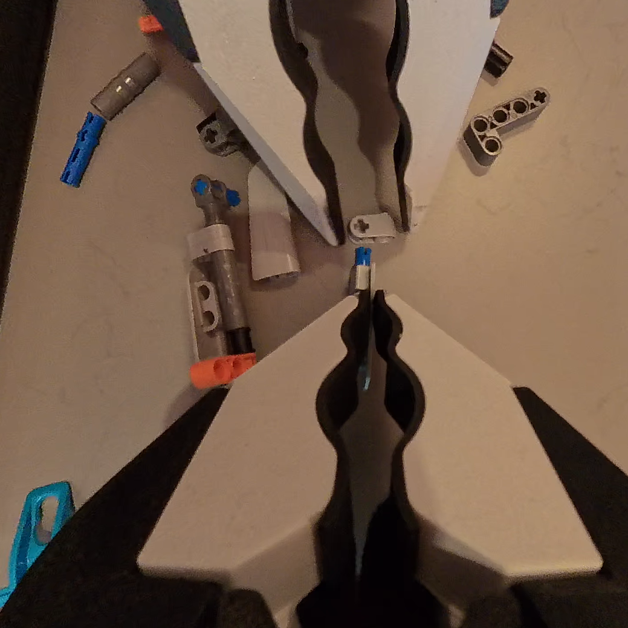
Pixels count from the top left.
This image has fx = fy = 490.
Could you check which is nearer to the camera, point (48,449) or point (215,578)? Return JSON.
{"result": "point (215,578)"}
Point (416,246) — depth? I need it in m. Return JSON.
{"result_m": 0.165}
Estimate how far from the lens point (98,578) is. I need it in m. Return JSON.
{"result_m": 0.064}
please estimate depth for point (411,539)
I need it in m. Return JSON.
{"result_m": 0.069}
Find the depth of point (196,307). I need it in m. Return JSON.
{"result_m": 0.153}
Estimate the camera's range to point (482,240). I need it in m. Return JSON.
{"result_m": 0.165}
